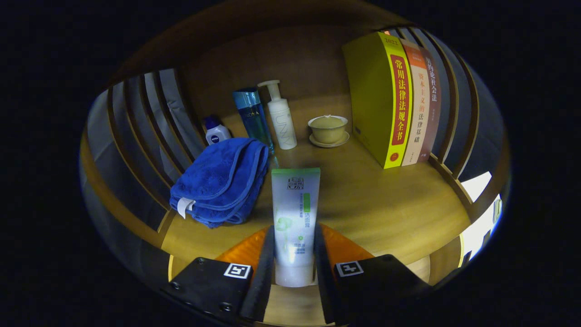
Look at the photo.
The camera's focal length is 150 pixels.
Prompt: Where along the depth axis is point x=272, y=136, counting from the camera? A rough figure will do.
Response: 0.39 m.

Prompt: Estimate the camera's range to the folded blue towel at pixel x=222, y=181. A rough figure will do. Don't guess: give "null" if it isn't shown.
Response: 0.21 m.

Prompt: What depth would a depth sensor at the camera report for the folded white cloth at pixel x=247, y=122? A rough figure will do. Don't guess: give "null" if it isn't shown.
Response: null

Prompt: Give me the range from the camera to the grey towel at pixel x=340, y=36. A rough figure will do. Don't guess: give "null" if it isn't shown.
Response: null

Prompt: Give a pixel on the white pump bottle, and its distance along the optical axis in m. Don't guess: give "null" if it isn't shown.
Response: x=281, y=118, 0.33 m

